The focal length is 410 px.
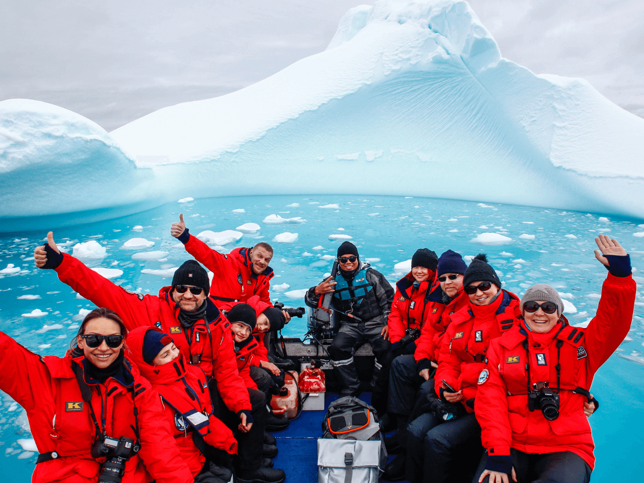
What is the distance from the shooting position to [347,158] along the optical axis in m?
11.8

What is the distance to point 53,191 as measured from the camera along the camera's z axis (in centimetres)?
770

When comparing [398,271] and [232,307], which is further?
[398,271]

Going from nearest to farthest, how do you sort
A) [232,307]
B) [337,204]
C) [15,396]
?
[15,396], [232,307], [337,204]

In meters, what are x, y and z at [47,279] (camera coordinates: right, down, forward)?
(-3.55, 0.50, 5.35)

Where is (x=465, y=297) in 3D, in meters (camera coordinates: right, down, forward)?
(0.79, 0.31, 2.25)

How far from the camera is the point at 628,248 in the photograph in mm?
6927

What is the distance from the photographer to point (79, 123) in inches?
267

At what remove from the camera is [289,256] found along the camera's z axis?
629 centimetres

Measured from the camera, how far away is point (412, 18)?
10.9 m

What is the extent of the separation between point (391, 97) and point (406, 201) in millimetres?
2980

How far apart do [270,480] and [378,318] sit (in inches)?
46.3

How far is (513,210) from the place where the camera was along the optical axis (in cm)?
1070

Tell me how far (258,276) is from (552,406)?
6.29 feet

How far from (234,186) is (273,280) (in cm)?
757

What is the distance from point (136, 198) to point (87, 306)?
18.6 feet

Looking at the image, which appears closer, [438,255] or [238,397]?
[238,397]

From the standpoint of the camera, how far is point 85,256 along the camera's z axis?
20.3 ft

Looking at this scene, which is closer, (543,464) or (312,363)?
(543,464)

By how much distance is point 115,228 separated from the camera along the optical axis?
8.88m

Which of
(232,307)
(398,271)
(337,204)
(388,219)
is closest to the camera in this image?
(232,307)

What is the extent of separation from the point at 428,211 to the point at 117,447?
9672mm

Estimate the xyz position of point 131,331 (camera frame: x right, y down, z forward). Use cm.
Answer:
(-80, 38, 174)
